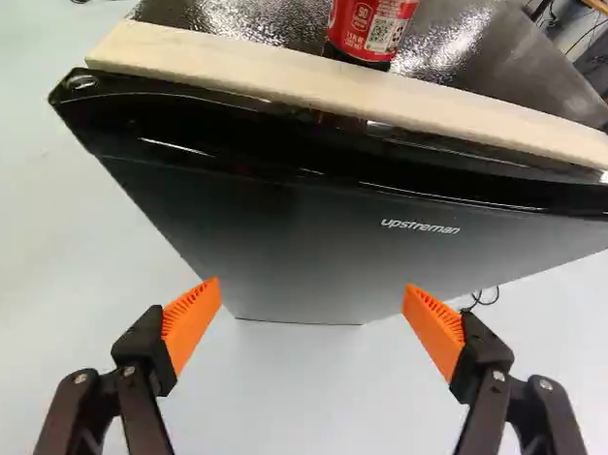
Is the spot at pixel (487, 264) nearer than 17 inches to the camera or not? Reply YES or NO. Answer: YES.
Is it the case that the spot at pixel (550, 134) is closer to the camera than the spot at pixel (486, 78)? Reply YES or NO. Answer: YES.
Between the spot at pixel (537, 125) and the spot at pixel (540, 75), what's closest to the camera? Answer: The spot at pixel (537, 125).
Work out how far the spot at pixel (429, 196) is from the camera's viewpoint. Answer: Approximately 6.8 inches.
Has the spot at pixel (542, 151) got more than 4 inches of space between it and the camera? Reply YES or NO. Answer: YES.
